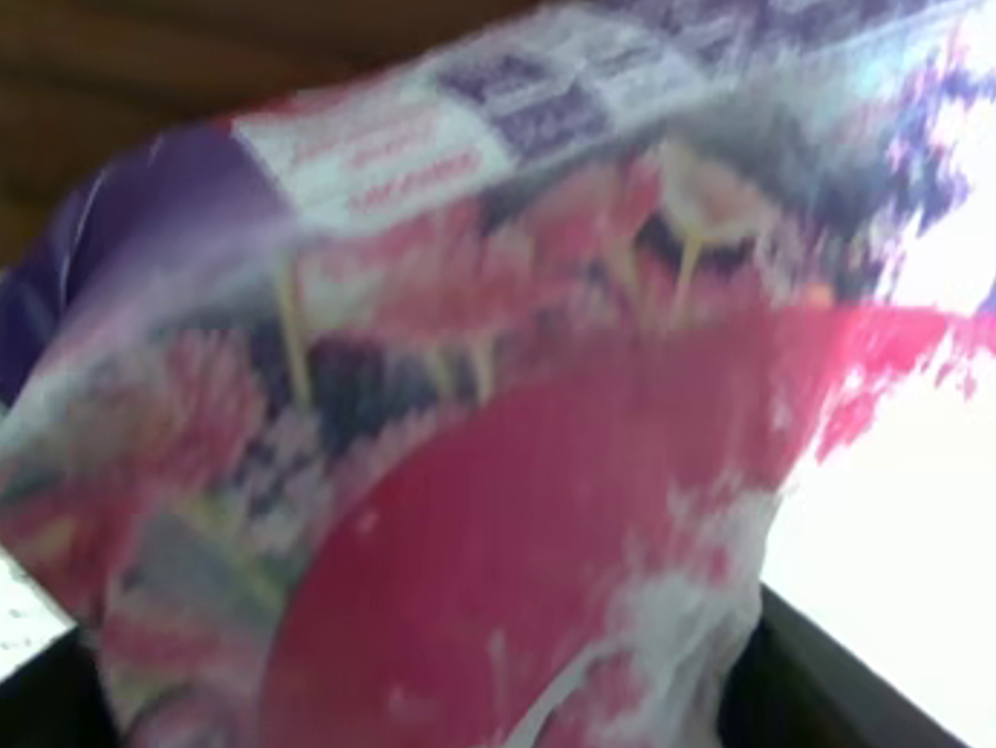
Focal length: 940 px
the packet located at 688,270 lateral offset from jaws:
right 0.022 meters
